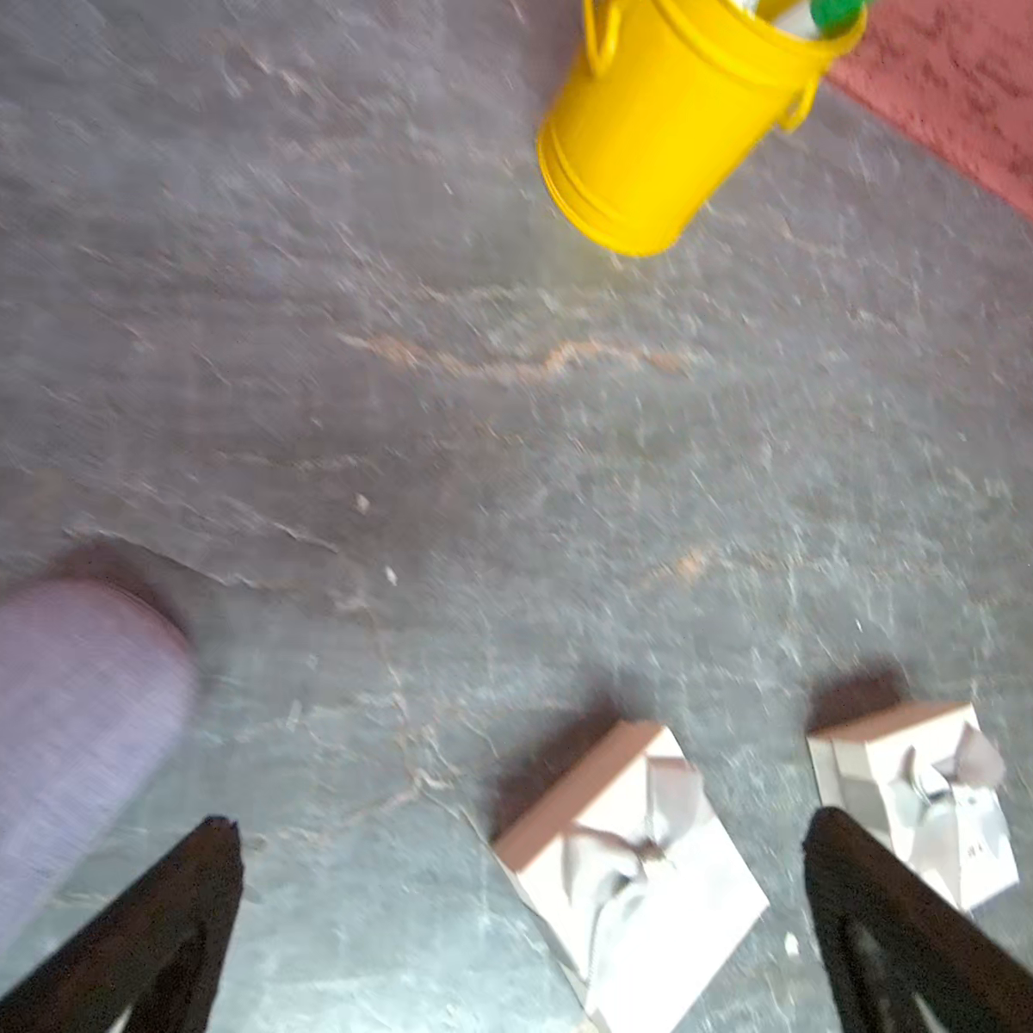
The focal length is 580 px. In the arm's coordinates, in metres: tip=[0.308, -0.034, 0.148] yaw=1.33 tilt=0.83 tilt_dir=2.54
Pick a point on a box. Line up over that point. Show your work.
Box: pixel (624, 866)
Where the gripper would land: (396, 762)
Gap right in the image ≈ 0.071 m
Gap up in the image ≈ -0.030 m
Image right, in the arm's axes = (cos(yaw), sin(yaw)) = (cos(1.33), sin(1.33)) = (0.238, 0.971)
Image up, in the arm's axes = (-sin(yaw), cos(yaw)) = (-0.971, 0.238)
Move = gap right * image right + gap up * image up = 0.071 * (0.238, 0.971) + (-0.030) * (-0.971, 0.238) = (0.046, 0.062) m
New position = tip + move = (0.308, -0.034) + (0.046, 0.062) = (0.354, 0.028) m
Distance to move = sqrt(0.046^2 + 0.062^2) = 0.077 m
Lined up already (within 0.02 m)? 0.077 >= 0.02, so no
